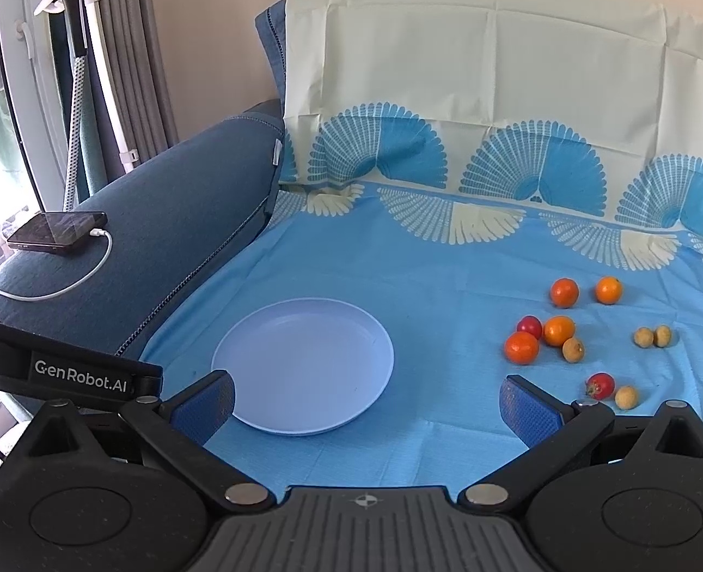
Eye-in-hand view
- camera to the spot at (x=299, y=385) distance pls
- 41.1 cm
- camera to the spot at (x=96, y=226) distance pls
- 40.2 cm
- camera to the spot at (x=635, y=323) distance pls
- 43.3 cm
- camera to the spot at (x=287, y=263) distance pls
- 59.6 cm
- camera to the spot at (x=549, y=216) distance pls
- 63.7 cm
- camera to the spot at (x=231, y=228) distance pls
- 61.8 cm
